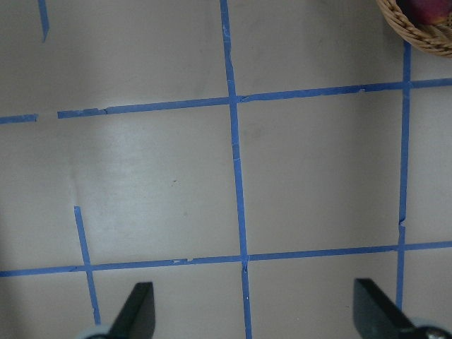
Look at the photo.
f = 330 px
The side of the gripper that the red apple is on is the right.
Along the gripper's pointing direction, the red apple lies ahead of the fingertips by 24.4cm.
